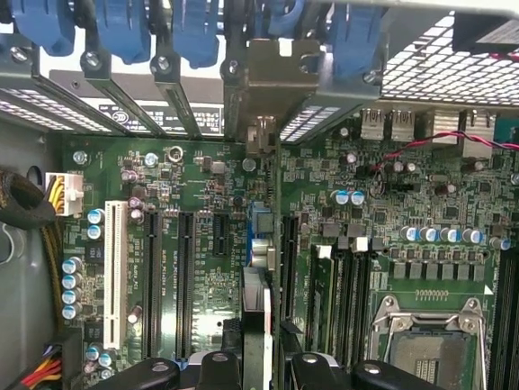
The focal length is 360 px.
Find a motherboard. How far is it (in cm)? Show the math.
Location: (385, 252)
Edges: (63, 247), (498, 268)
Apparent span = √((498 − 63)² + (268 − 247)²) = 436 px
Real span ≈ 27.2 cm
Depth = focal length × real span / apparent span = 360 × 27.2 / 436 = 22.5 cm
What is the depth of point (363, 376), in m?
0.096
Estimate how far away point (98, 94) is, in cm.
12.3
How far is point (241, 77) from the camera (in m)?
0.105
